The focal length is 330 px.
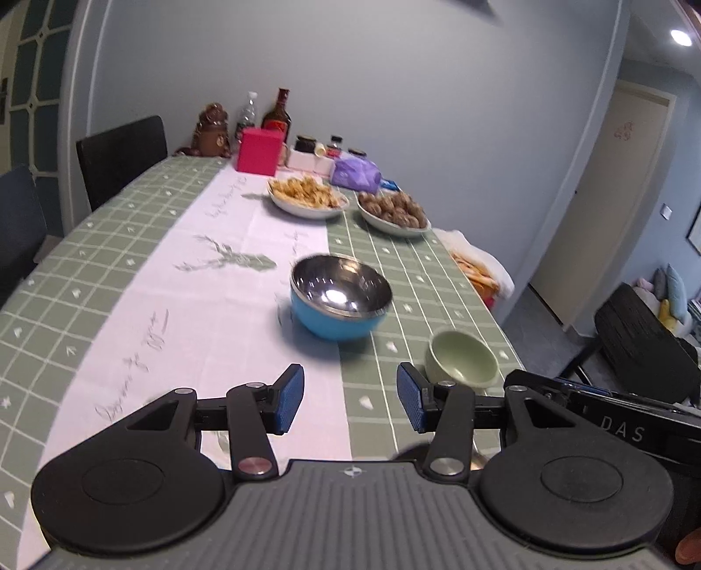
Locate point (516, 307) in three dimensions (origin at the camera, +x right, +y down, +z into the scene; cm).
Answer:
(125.3, 10.4, 225.6)

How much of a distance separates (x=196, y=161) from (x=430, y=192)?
0.852 m

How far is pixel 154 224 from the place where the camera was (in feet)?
1.661

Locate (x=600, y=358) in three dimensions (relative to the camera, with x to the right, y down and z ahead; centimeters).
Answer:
(198.0, 51.6, 200.0)

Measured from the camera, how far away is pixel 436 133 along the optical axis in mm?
1073

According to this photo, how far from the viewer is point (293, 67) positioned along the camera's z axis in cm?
87.0

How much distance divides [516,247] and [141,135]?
1574 millimetres

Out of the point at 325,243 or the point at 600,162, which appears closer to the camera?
the point at 325,243

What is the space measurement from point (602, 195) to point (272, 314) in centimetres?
266.5

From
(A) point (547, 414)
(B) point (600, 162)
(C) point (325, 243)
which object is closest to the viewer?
(A) point (547, 414)

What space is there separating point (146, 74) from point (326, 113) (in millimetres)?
673

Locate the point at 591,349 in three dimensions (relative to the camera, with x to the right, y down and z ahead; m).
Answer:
(0.719, 0.169, 0.777)

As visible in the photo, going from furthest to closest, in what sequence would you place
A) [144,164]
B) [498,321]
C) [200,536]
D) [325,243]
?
[498,321], [144,164], [325,243], [200,536]

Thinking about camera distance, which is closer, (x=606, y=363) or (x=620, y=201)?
(x=620, y=201)

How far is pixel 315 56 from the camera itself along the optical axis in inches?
33.76

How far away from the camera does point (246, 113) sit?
901 mm

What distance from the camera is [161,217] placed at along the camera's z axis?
52.9cm

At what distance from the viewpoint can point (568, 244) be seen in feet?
7.415

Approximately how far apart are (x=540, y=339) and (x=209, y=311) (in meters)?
2.224

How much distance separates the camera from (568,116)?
1.046 metres

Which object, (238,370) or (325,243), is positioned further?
(325,243)

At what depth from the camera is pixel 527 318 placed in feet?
7.105

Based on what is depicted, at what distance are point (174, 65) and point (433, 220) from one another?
116.0 cm
